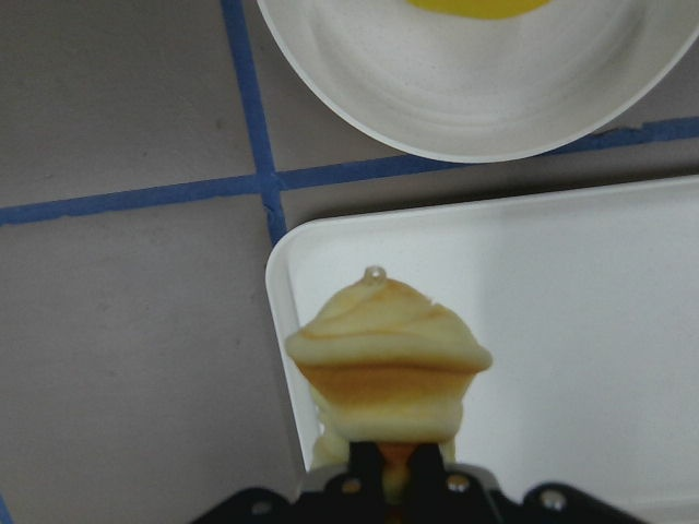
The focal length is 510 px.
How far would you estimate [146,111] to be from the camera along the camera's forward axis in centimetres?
25.5

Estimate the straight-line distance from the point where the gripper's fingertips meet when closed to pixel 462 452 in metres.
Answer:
0.175

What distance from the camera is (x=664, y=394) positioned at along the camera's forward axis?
293 millimetres

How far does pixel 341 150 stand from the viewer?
257 mm

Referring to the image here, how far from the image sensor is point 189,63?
24.6 cm

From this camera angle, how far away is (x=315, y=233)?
0.879ft

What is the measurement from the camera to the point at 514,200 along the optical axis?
0.823 feet

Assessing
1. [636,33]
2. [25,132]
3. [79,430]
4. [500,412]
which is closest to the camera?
[636,33]

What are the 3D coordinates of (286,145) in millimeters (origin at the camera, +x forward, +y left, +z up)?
(258, 33, 59)

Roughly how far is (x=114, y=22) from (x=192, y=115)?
0.054 metres

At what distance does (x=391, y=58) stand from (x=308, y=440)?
220mm

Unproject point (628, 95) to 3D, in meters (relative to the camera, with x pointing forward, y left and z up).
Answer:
(0.216, -0.118, 0.071)

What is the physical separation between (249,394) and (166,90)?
18.0cm

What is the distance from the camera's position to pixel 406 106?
23.8 cm

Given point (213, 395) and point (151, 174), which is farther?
point (213, 395)

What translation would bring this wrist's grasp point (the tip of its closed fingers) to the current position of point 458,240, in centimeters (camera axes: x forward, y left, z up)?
(10.8, -4.4, 6.9)

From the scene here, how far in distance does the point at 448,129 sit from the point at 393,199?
0.046 meters

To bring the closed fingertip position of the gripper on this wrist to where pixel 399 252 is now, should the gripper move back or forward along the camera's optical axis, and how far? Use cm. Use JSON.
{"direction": "forward", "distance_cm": 11.2}

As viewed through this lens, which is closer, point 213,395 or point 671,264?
point 671,264

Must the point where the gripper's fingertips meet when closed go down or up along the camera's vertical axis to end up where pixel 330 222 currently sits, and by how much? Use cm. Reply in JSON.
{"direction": "up", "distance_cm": 7.8}

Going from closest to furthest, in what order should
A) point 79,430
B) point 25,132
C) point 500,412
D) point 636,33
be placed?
1. point 636,33
2. point 25,132
3. point 500,412
4. point 79,430

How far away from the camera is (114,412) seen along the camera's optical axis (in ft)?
1.055

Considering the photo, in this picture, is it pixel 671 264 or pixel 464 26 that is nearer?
pixel 464 26

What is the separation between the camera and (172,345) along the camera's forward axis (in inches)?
11.89

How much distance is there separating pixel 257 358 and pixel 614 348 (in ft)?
0.671

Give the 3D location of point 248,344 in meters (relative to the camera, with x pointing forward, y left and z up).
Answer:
(0.299, 0.061, -0.049)

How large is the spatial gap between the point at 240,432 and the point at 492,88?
0.813ft
